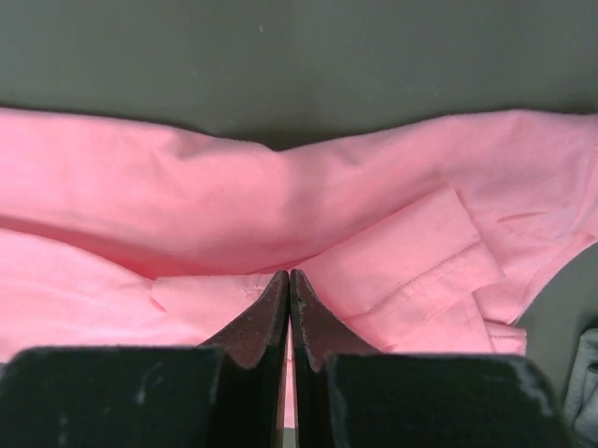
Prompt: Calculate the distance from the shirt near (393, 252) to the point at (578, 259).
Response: 10.0 centimeters.

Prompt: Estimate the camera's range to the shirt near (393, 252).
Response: 18.8 centimeters.

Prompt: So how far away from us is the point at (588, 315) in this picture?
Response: 20.4 centimeters.

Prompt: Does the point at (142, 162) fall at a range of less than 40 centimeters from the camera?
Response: Yes.

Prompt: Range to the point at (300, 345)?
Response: 7.6 centimeters.

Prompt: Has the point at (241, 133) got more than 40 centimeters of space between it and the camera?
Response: No.

